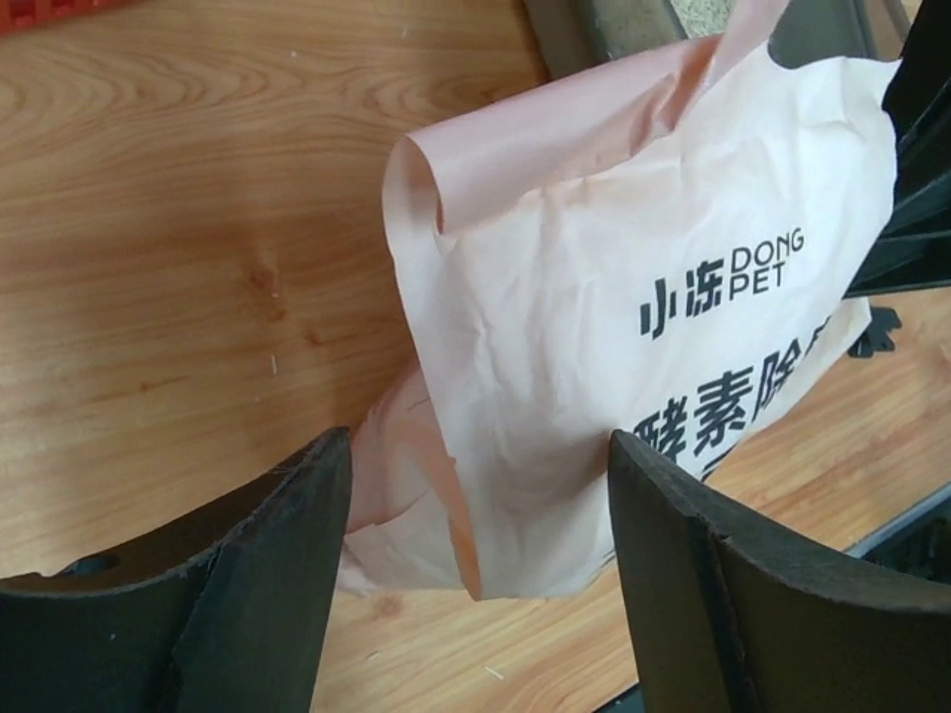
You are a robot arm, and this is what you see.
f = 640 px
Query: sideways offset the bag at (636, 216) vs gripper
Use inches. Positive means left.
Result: -1.4
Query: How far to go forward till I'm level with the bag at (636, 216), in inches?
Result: 1.3
